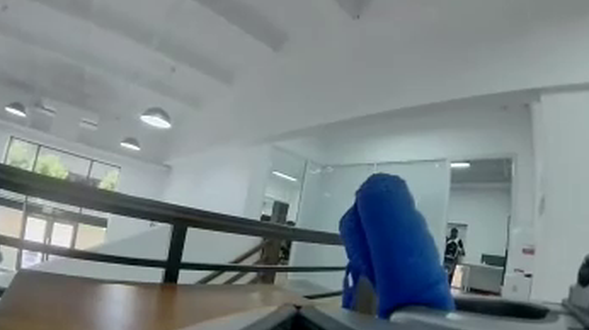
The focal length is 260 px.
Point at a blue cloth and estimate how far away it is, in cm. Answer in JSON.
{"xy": [392, 252], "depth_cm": 12.7}
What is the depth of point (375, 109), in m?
2.241
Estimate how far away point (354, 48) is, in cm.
262.1
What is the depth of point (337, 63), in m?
2.759
